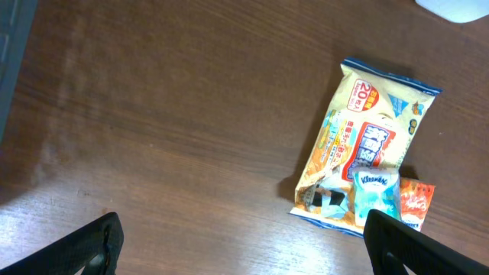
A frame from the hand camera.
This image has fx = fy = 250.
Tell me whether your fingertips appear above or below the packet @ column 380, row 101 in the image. below
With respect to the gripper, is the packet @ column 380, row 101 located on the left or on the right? right
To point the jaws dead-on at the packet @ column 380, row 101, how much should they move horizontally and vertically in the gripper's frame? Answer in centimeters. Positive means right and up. [17.4, -2.5]
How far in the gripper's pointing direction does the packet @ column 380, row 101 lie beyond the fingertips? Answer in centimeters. 23.4
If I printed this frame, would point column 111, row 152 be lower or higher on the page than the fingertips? higher
